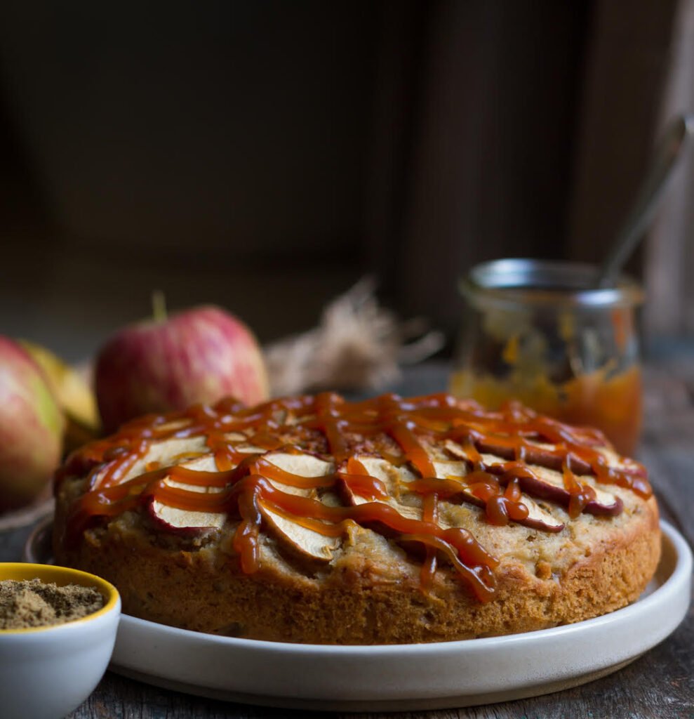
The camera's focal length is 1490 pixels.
In the comparison between the plate rim at column 431, row 648 and the red apple at column 177, row 366, the closer to the camera is the plate rim.
In terms of distance to the camera, between the spot at pixel column 506, row 304 and the golden cake crust at column 369, row 553 the larger belongs to the spot at pixel column 506, row 304.
The image puts the glass jar at column 552, row 345 at a depth of 27 inches.
